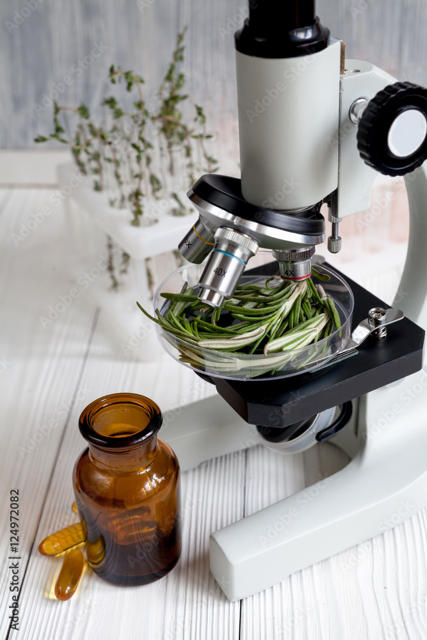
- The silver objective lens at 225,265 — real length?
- 3.1 centimeters.
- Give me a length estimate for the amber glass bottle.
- 8.8 centimeters.
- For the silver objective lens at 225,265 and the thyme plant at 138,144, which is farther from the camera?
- The thyme plant.
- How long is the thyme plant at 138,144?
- 16.9 centimeters.
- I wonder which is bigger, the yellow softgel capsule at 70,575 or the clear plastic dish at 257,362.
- The clear plastic dish.
